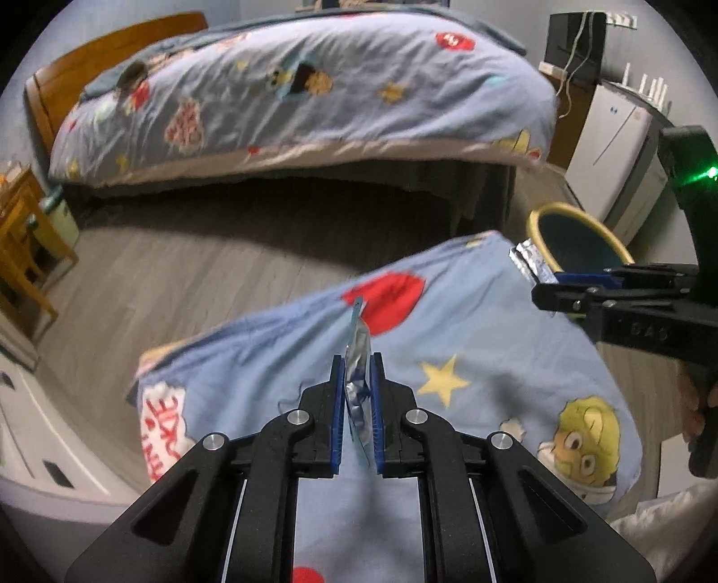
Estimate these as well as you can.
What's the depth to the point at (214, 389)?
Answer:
8.7 in.
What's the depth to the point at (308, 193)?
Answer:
31.3 in.
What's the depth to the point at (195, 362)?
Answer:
9.4 in.
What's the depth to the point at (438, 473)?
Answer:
2.0 in.
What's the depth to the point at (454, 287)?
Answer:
11.9 in.
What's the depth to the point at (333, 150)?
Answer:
18.5 in.
